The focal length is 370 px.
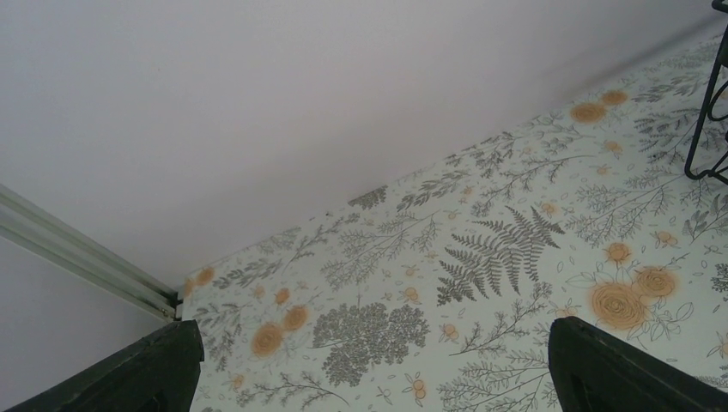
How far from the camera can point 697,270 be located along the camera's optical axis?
13.03 inches

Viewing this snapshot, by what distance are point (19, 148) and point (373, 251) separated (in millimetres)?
379

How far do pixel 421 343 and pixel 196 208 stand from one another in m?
0.315

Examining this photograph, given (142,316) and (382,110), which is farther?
(142,316)

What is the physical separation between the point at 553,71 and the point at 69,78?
0.525m

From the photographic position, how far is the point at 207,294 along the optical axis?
1.669ft

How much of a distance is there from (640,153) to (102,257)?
2.166 ft

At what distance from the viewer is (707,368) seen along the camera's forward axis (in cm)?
28.8

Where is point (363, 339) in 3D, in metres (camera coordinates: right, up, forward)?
(-0.002, -0.143, 0.395)

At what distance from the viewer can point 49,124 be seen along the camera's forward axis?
1.150ft

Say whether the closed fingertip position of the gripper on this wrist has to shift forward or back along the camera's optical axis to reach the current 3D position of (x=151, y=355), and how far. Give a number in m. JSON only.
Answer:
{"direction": "back", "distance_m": 0.020}

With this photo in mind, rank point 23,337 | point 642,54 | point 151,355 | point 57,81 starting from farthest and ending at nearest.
point 642,54 > point 23,337 > point 57,81 > point 151,355

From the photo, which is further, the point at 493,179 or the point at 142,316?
the point at 142,316

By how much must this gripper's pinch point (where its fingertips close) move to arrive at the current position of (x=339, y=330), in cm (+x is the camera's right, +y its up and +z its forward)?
(-3.1, -10.5, 31.6)

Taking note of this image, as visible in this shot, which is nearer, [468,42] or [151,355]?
[151,355]

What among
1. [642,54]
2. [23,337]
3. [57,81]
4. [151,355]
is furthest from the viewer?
[642,54]

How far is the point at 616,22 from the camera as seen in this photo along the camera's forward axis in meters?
0.443

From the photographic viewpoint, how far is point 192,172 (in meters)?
0.429

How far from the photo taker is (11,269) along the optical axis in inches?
14.74

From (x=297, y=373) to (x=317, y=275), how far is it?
4.63 inches

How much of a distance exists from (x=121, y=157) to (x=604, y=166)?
539 mm

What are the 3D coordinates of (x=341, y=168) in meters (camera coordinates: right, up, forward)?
(-0.032, 0.047, 0.485)

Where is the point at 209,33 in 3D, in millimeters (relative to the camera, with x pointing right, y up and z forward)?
(-142, 156, 335)

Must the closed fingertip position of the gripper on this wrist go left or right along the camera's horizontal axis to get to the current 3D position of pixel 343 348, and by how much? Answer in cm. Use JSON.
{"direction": "left", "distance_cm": 2.5}

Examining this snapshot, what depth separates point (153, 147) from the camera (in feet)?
1.296

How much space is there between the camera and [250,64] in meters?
0.365

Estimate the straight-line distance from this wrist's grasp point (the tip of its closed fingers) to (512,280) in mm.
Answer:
326
